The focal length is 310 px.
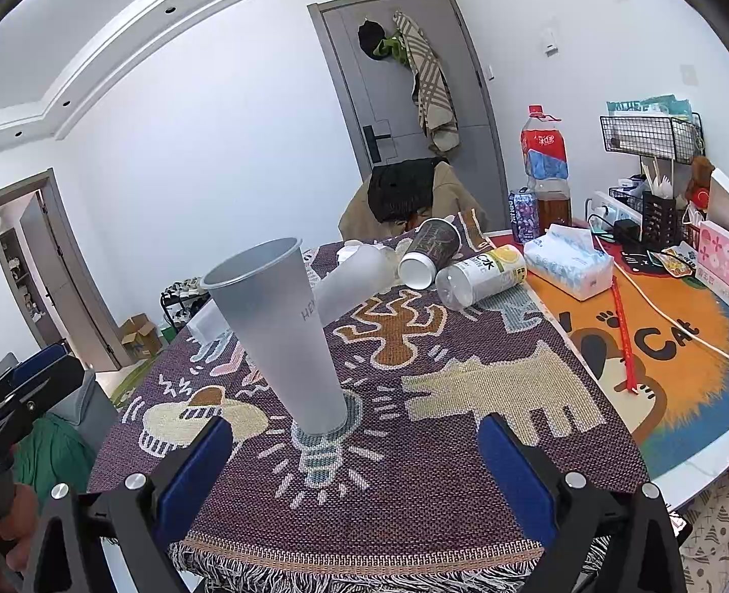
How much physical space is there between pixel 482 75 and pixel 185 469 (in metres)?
2.165

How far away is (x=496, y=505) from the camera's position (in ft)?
0.596

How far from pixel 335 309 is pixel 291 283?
0.268m

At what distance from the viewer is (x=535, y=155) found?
0.533 meters

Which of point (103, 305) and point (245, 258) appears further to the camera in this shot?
point (103, 305)

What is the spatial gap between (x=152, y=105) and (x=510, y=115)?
2.369 meters

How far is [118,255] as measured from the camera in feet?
6.769

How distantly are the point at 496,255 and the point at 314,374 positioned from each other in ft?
1.032

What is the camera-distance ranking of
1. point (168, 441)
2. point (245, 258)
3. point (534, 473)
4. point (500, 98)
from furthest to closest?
point (500, 98)
point (168, 441)
point (245, 258)
point (534, 473)

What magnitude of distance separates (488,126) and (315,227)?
1319 millimetres

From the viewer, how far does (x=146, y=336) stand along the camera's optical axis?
2.315 meters

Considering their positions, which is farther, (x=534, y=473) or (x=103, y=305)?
(x=103, y=305)

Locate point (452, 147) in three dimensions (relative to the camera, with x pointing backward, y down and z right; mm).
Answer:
(-1609, -873, 509)

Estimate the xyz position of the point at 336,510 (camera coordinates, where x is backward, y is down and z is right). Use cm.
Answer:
(-21.3, 17.6, -2.2)

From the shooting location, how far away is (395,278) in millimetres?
530

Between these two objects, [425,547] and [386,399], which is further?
[386,399]

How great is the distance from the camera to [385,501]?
0.695ft

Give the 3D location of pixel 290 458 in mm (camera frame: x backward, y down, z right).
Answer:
(-275, 161, -74)

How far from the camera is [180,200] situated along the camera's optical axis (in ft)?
6.233

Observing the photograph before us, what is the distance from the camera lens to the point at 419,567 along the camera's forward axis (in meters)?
0.154

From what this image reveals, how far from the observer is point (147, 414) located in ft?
1.223

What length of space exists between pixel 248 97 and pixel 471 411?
6.909 ft

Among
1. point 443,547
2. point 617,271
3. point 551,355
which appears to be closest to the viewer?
point 443,547
